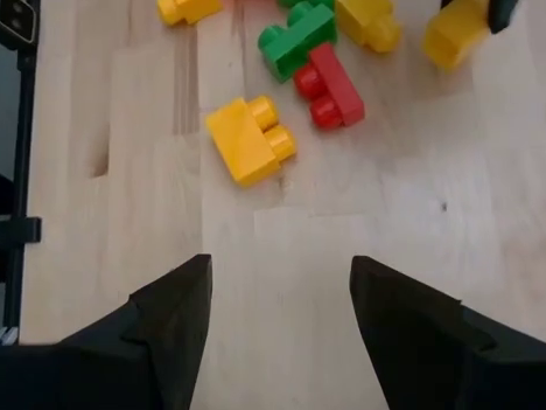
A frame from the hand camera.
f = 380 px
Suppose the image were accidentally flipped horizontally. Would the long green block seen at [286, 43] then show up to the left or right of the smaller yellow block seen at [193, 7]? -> left
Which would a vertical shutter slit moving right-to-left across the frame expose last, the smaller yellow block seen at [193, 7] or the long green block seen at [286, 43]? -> the smaller yellow block
